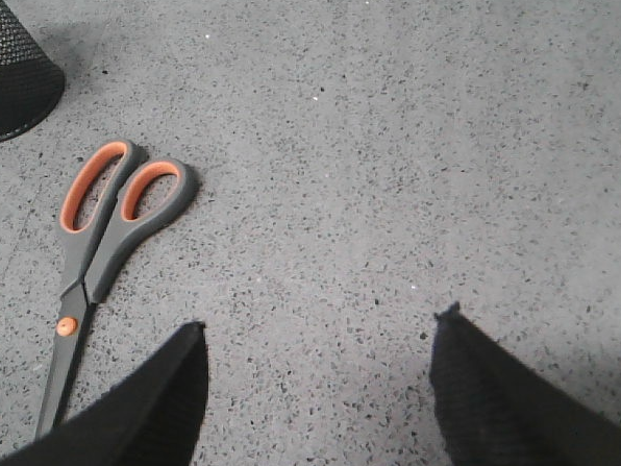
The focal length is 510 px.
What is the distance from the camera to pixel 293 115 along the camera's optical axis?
12.92 inches

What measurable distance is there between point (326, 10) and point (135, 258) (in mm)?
226

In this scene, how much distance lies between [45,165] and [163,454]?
315 mm

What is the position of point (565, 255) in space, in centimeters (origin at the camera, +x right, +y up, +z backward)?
(12.3, -1.1, -24.5)

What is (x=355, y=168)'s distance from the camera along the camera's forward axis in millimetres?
297

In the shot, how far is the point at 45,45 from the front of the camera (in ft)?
1.384

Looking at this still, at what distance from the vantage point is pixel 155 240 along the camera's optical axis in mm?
299

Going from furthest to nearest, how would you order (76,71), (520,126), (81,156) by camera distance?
(76,71), (81,156), (520,126)

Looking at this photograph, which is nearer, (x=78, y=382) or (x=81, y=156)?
(x=78, y=382)

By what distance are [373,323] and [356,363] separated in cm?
2.1

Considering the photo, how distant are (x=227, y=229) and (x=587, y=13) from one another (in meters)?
0.267

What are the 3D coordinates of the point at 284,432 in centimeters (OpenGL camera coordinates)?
(-1.1, -8.8, -23.1)

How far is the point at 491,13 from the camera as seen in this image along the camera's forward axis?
34.1 cm

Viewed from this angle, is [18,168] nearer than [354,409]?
No

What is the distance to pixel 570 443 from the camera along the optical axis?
0.216 feet

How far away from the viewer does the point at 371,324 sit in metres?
0.247

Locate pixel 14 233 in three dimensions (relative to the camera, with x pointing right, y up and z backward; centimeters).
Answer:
(-18.3, 0.0, -32.3)

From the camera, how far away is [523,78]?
30.6 centimetres

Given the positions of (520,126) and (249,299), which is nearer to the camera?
(249,299)

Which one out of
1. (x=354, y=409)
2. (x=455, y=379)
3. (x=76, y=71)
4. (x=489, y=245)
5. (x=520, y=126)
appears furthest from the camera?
(x=76, y=71)

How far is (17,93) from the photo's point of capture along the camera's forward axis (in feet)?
1.177

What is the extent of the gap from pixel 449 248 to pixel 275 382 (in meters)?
0.108

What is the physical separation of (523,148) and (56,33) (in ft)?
1.243
